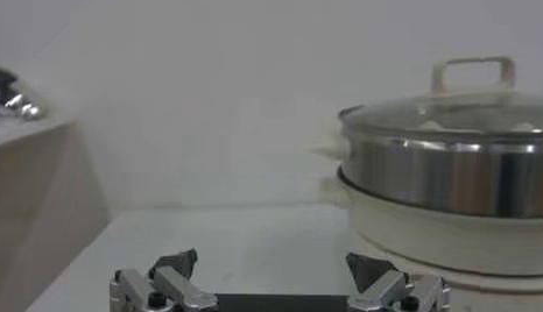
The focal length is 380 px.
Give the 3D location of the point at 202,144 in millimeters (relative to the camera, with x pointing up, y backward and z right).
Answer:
(22, -773, -141)

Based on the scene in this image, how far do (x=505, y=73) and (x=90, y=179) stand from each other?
84.2 cm

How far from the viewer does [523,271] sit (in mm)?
330

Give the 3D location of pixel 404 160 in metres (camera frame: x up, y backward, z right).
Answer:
(-0.004, -0.351, 0.120)

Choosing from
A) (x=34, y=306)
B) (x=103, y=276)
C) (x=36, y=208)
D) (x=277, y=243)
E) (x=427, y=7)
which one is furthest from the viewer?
(x=36, y=208)

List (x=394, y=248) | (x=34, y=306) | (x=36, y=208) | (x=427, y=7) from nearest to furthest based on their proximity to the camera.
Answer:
(x=394, y=248) → (x=34, y=306) → (x=427, y=7) → (x=36, y=208)

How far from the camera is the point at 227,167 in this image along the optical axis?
2.570 feet

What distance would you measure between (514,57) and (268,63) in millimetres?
459

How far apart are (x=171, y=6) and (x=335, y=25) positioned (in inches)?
12.18

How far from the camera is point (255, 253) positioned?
0.60 meters

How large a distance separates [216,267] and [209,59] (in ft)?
1.29

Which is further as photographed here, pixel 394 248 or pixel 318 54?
pixel 318 54

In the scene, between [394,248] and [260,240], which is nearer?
[394,248]

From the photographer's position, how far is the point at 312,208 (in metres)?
0.76

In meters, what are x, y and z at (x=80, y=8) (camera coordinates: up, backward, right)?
(0.280, -0.719, -0.363)

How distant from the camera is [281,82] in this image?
0.75 m

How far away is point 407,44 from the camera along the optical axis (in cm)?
73.5

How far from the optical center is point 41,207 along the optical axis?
2.599 ft

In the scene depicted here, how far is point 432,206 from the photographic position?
341mm

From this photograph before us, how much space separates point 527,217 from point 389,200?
0.360ft

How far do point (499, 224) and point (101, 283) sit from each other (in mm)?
495

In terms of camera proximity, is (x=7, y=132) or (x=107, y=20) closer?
(x=7, y=132)

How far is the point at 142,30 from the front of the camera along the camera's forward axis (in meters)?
0.73
